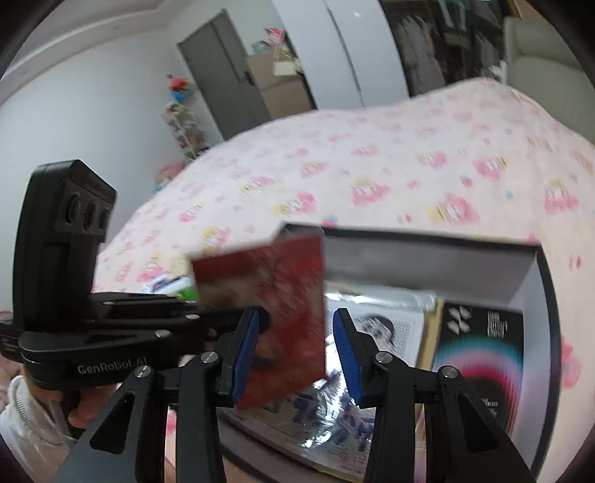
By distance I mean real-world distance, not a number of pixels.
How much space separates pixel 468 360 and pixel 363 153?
0.566m

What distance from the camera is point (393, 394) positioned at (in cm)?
5.7

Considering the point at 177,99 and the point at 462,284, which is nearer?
the point at 462,284

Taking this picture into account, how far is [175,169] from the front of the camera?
2024 mm

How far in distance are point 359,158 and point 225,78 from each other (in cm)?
259.4

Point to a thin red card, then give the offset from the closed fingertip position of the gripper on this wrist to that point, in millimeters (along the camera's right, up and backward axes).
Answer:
[275,297], offset (-13, 9, -13)

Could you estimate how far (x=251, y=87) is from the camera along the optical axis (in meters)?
2.085

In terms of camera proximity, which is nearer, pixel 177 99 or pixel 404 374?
pixel 404 374

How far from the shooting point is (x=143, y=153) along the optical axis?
187.9 cm

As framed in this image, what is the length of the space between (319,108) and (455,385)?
2.056 m

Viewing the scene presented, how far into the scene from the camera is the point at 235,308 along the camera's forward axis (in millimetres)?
129

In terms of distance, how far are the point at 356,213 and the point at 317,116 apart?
0.836 metres

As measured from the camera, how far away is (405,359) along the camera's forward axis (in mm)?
175

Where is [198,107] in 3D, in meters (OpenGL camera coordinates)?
(-1.225, 1.888, -2.313)

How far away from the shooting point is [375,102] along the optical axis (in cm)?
143.7

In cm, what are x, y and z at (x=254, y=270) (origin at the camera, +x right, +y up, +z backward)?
(-2.3, -0.9, -13.3)

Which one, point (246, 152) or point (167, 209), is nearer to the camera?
point (167, 209)

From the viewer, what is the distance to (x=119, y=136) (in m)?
1.583
